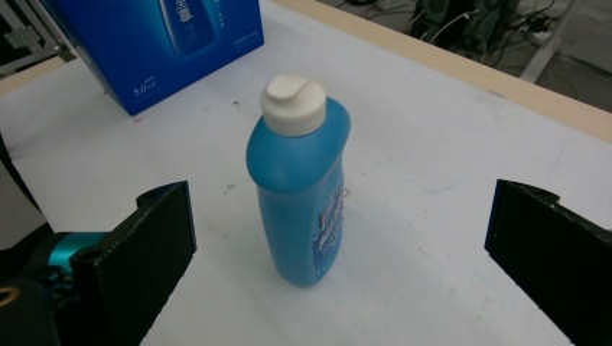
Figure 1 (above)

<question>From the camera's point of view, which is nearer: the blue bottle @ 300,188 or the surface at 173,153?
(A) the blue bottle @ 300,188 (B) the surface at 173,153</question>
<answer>A</answer>
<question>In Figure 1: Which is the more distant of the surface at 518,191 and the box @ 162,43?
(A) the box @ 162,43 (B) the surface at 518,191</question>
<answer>A</answer>
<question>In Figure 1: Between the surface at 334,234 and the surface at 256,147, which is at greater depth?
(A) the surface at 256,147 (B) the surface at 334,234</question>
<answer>B</answer>
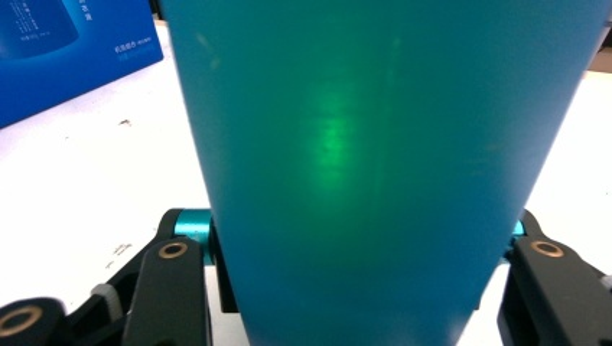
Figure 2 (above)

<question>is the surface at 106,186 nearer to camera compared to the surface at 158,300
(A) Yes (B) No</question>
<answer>B</answer>
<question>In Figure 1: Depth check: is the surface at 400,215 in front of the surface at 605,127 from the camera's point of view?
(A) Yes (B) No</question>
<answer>A</answer>
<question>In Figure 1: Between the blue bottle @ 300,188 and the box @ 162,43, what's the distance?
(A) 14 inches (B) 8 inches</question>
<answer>A</answer>
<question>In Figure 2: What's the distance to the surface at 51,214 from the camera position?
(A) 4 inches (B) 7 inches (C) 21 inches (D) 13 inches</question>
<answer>B</answer>
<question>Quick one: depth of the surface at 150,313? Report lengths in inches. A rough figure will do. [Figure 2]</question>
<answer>2 inches</answer>
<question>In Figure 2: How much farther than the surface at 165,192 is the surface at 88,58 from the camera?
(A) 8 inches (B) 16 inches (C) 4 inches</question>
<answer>C</answer>
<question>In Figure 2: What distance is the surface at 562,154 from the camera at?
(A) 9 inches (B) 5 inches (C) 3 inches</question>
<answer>A</answer>
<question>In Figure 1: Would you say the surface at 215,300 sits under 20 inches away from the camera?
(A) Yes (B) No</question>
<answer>A</answer>
